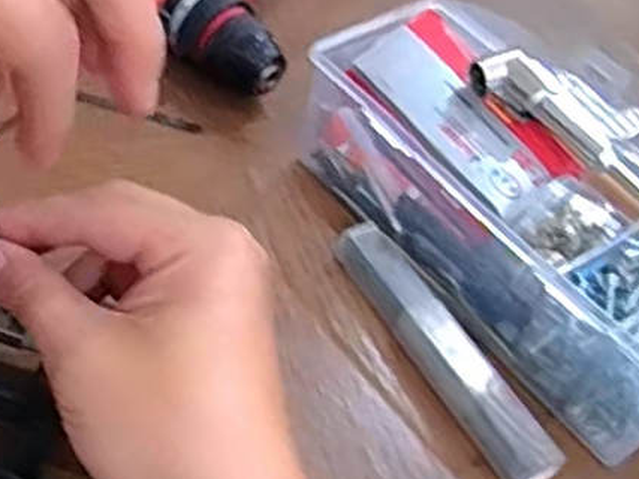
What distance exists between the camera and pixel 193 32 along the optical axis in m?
0.519

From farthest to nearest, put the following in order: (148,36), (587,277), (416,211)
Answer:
(416,211)
(587,277)
(148,36)

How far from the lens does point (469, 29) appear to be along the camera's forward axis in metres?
0.497

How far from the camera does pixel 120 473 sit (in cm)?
26.1

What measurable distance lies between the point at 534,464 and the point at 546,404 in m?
0.047

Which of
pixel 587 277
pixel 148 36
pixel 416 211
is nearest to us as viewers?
pixel 148 36

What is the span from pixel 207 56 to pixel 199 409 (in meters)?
0.302

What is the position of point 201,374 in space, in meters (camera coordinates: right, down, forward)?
(-0.035, 0.040, 0.263)

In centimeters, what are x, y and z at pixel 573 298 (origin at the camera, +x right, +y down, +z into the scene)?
(10.5, 2.6, 40.1)

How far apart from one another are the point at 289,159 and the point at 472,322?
138mm

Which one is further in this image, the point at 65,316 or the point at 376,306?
the point at 376,306

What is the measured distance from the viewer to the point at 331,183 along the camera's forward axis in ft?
1.661

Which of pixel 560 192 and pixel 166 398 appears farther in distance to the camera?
pixel 560 192

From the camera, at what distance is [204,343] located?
26.6 centimetres

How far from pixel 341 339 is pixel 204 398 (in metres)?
0.183

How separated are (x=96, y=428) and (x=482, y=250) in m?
0.238

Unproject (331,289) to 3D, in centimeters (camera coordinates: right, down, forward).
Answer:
(0.5, 2.6, 46.1)

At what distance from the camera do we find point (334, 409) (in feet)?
1.358

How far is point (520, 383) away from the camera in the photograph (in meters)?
0.447

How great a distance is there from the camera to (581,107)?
45.6 cm

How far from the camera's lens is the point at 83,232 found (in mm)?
283

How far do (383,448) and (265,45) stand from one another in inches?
9.26

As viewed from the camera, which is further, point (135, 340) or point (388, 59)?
point (388, 59)
